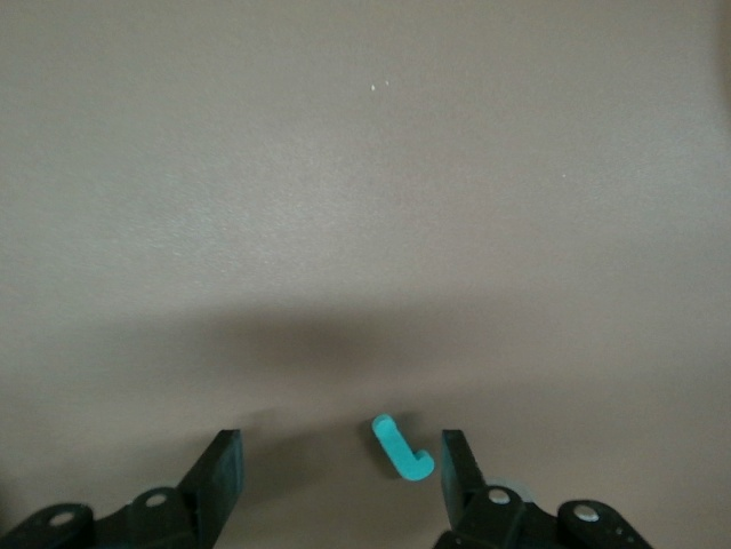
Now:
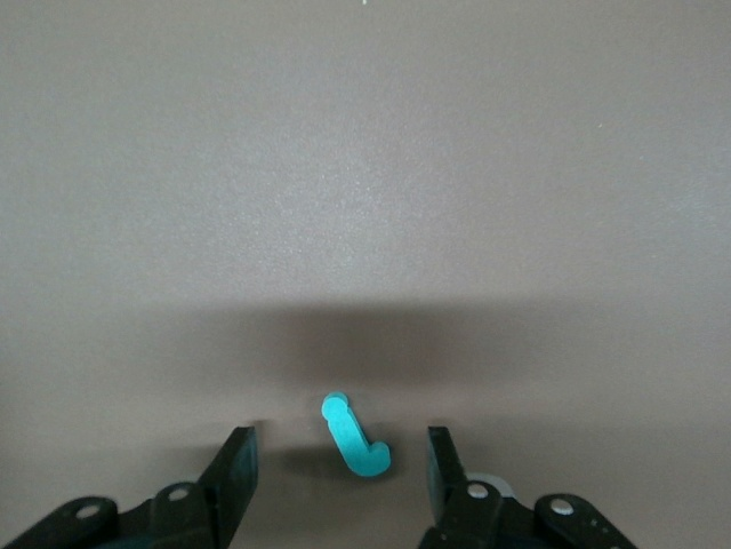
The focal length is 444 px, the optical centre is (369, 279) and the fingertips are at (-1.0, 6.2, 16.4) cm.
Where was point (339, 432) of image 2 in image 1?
[389, 445]
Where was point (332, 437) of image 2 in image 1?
[383, 449]
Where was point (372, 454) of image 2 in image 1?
[419, 462]
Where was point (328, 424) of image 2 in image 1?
[378, 439]
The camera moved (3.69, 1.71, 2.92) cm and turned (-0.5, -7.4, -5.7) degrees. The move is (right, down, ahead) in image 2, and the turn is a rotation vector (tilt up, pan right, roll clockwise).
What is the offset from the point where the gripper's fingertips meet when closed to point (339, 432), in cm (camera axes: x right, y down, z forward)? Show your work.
Match in image 1: (389, 445)
Lens distortion: small
With the camera's turn undone = (389, 445) rotated by (0.5, 7.4, 5.7) degrees = (430, 447)
Parallax in x = 430 - 339 = 91 px
Pixels from centre = 430 - 369 = 61 px
Depth = (focal length · move right - pixels from centre · move ahead) / parallax = (444 · 3.69 - 61 · 2.92) / 91 = (1638.36 - 178.12) / 91 = 1460.24 / 91 = 16.0 cm
Right of the camera = (x - centre x) · depth / focal length = (339 - 369) · 16.0 / 444 = -1.1 cm
Down from the camera = (y - centre y) · depth / focal length = (432 - 279) · 16.0 / 444 = 5.5 cm
Offset = (right, down, depth) - fingertips = (-1.1, 5.5, 16.0) - (-1.0, 6.2, 16.4) = (-0.1, -0.7, -0.4) cm
If I closed now, would that point be between the fingertips? yes
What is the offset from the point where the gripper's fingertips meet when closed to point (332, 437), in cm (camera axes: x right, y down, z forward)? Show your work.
Match in image 1: (383, 449)
Lens distortion: small
With the camera's turn undone = (383, 449) rotated by (0.5, 7.4, 5.7) degrees = (424, 450)
Parallax in x = 424 - 332 = 92 px
Pixels from centre = 424 - 369 = 55 px
Depth = (focal length · move right - pixels from centre · move ahead) / parallax = (444 · 3.69 - 55 · 2.92) / 92 = (1638.36 - 160.6) / 92 = 1477.76 / 92 = 16.1 cm
Right of the camera = (x - centre x) · depth / focal length = (332 - 369) · 16.1 / 444 = -1.3 cm
Down from the camera = (y - centre y) · depth / focal length = (437 - 279) · 16.1 / 444 = 5.7 cm
Offset = (right, down, depth) - fingertips = (-1.3, 5.7, 16.1) - (-1.0, 6.2, 16.4) = (-0.3, -0.5, -0.3) cm
If I closed now, would that point be between the fingertips? yes
